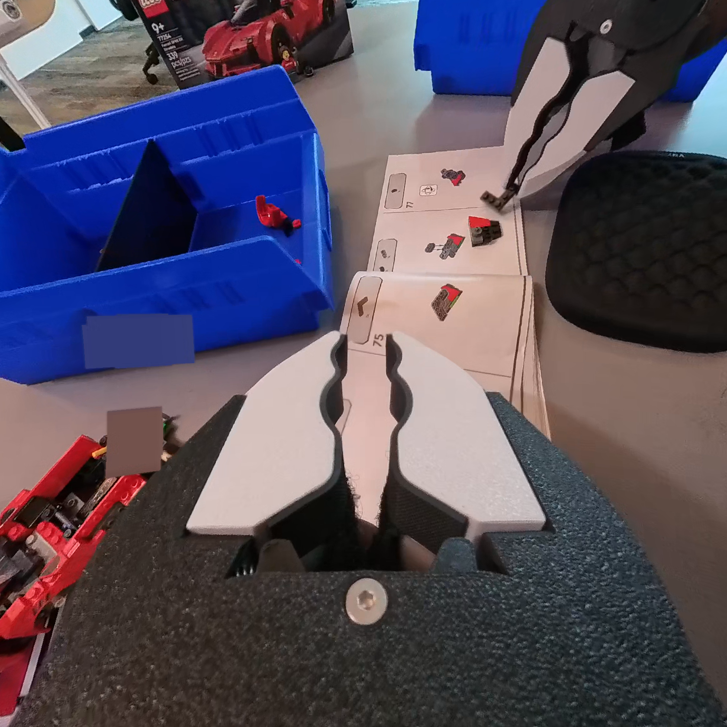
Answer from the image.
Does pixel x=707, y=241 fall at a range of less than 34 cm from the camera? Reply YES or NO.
YES
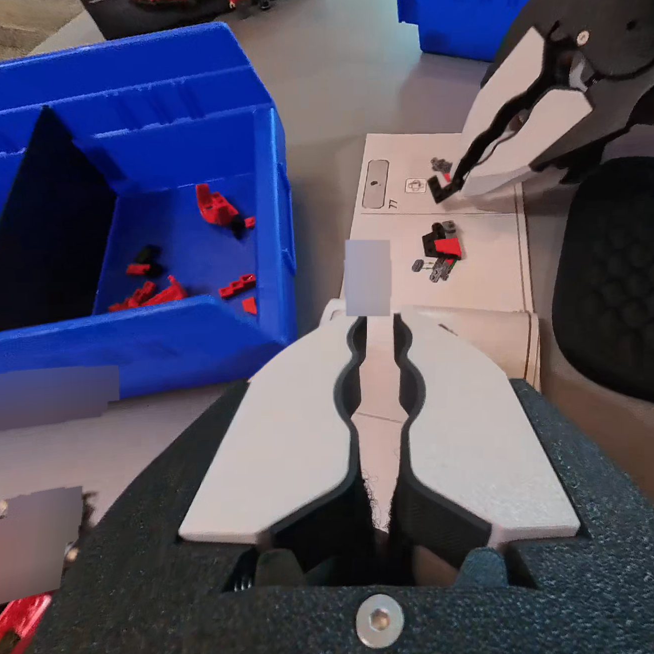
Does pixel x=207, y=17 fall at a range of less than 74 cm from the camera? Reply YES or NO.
YES
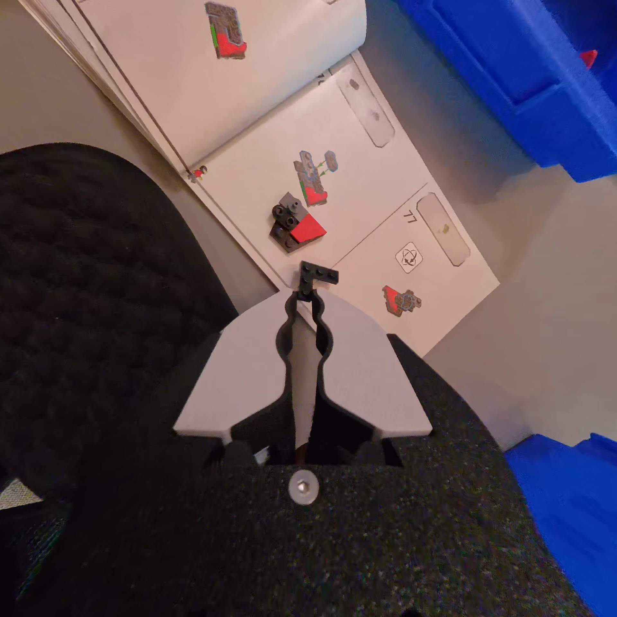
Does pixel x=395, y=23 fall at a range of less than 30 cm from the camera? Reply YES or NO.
YES
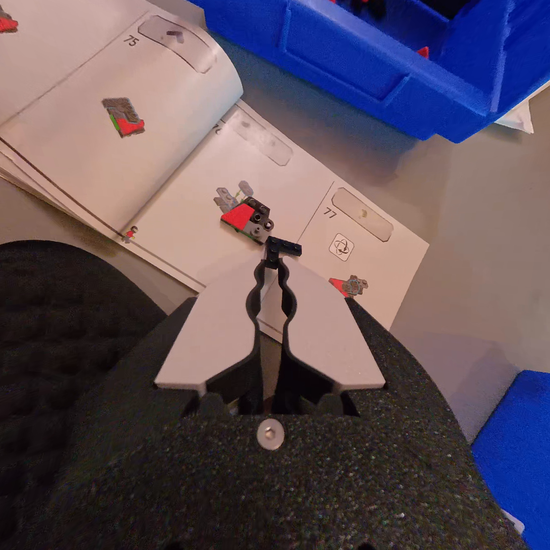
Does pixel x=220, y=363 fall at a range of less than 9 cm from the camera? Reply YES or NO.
YES
